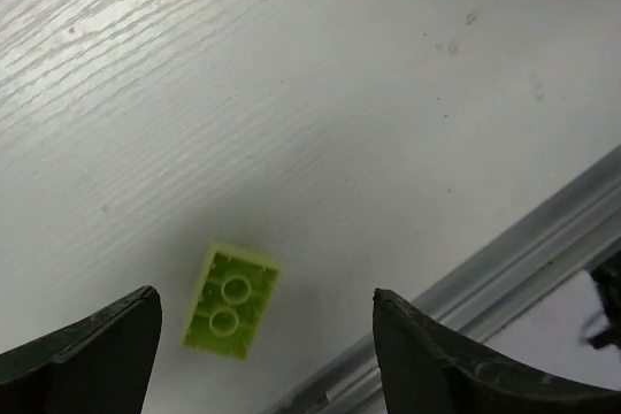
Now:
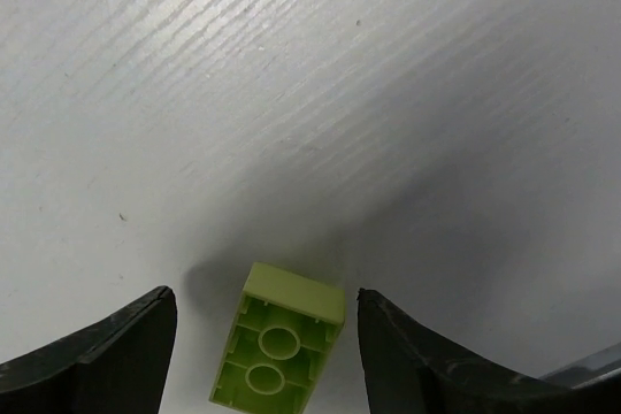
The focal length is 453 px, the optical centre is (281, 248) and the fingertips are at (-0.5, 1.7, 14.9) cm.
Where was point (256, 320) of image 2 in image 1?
[220, 274]
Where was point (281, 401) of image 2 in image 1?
[234, 341]
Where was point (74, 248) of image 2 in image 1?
[56, 234]
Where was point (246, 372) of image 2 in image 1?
[210, 318]
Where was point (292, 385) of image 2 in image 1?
[243, 326]
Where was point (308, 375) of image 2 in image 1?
[255, 316]
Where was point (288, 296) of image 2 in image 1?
[243, 252]
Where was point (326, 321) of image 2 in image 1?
[270, 269]
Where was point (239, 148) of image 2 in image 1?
[202, 156]
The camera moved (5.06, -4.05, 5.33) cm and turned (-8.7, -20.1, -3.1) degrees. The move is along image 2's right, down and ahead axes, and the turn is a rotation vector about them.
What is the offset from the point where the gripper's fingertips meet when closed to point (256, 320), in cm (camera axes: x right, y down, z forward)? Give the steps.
In image 1: (220, 274)
Lens distortion: small
Corrected for the turn = (220, 274) rotated by (8.7, 20.1, 3.1) degrees = (382, 205)
Shift in x = 382 - 256 = 126 px
Pixels from centre = 382 - 281 = 101 px
Depth = (focal length × move right - pixels from centre × move ahead) / shift = (453 × 5.06 - 101 × 5.33) / 126 = (2292.18 - 538.33) / 126 = 1753.85 / 126 = 13.9 cm
Right of the camera = (x - centre x) × depth / focal length = (256 - 281) × 13.9 / 453 = -0.8 cm
Down from the camera = (y - centre y) × depth / focal length = (320 - 248) × 13.9 / 453 = 2.2 cm
From the fingertips = (right, down, depth) - fingertips = (-0.8, 2.2, 13.9) - (-0.5, 1.7, 14.9) = (-0.3, 0.5, -1.0) cm
Between the fingers? yes
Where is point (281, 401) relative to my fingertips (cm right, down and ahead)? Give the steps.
In image 1: (234, 341)
Lens distortion: small
Corrected for the turn = (234, 341) rotated by (8.7, 20.1, 3.1) degrees = (392, 273)
Shift in y = 273 - 401 = -128 px
Pixels from centre = 273 - 248 = 25 px
Depth = (focal length × move down - pixels from centre × move ahead) / shift = (453 × (-4.05) - 25 × 5.33) / (-128) = (-1834.65 - 133.25) / (-128) = -1967.9 / (-128) = 15.4 cm
Right of the camera = (x - centre x) × depth / focal length = (281 - 281) × 15.4 / 453 = 0.0 cm
Down from the camera = (y - centre y) × depth / focal length = (401 - 248) × 15.4 / 453 = 5.2 cm
From the fingertips = (right, down, depth) - fingertips = (0.0, 5.2, 15.4) - (-0.5, 1.7, 14.9) = (0.5, 3.5, 0.5) cm
Between the fingers? no
